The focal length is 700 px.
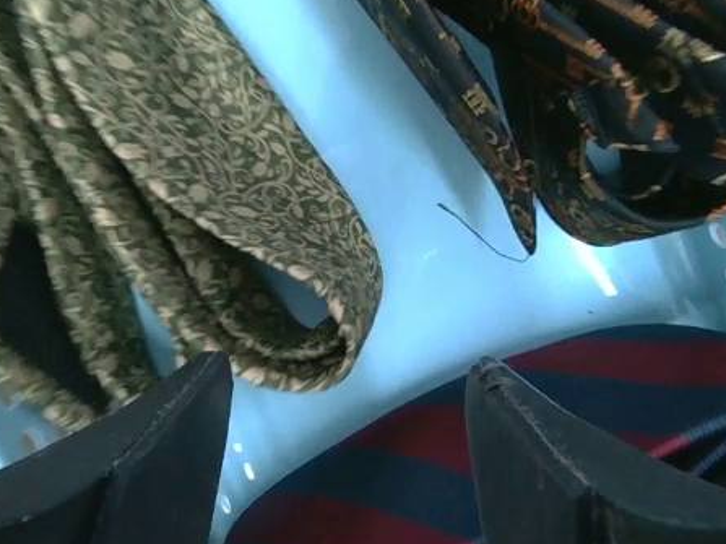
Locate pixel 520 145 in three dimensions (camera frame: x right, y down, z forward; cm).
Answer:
(4.4, -3.5, 19.6)

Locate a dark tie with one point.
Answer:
[605,65]

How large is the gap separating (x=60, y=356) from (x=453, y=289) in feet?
0.402

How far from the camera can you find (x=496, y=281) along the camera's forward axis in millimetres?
235

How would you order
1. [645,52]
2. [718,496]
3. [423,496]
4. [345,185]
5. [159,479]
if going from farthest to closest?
[345,185]
[423,496]
[645,52]
[159,479]
[718,496]

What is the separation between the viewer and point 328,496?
20.9cm

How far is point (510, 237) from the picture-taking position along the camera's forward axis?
23.4cm

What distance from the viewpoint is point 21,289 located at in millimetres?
184

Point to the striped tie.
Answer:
[393,509]

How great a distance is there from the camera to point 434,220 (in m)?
0.234

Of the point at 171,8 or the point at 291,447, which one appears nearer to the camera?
the point at 171,8

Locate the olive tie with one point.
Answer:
(150, 161)

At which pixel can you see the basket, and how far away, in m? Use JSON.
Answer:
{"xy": [440, 195], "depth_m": 0.234}

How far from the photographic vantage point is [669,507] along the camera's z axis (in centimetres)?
6.7

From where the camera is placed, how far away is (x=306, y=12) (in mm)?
229

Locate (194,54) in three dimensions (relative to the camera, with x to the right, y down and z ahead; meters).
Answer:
(-0.049, -0.063, 0.205)

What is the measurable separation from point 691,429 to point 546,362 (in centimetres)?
5.2

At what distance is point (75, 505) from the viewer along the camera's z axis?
2.73 inches

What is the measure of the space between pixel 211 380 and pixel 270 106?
0.107 m
